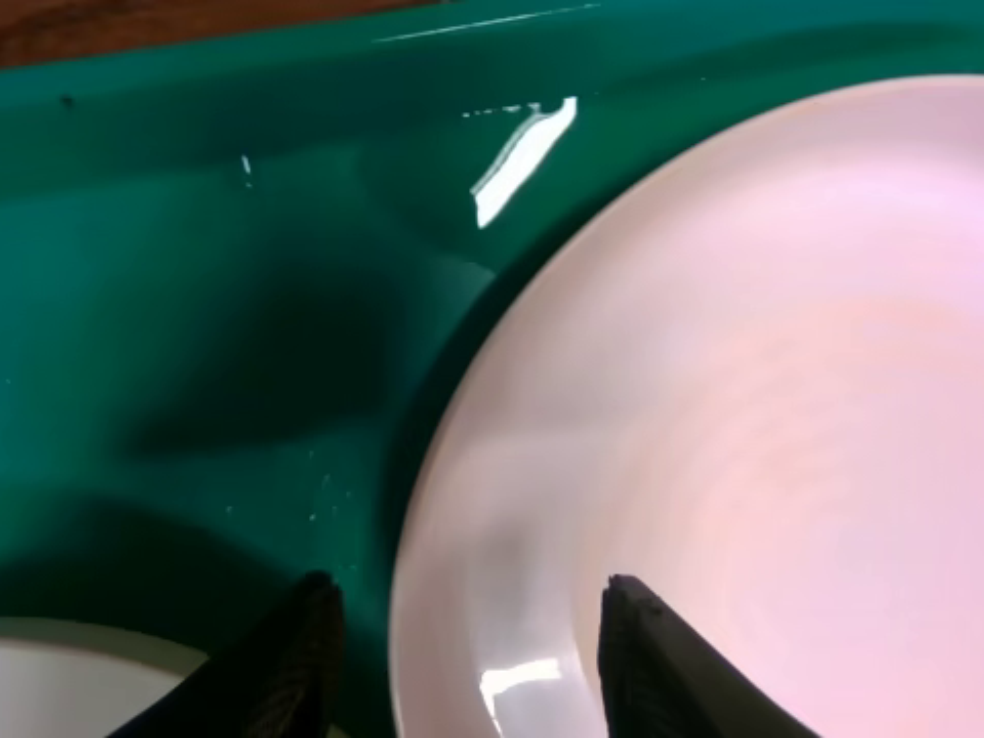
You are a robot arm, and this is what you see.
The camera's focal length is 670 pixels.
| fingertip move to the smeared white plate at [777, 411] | 6 centimeters to the right; 1 centimeter up; 4 centimeters forward |
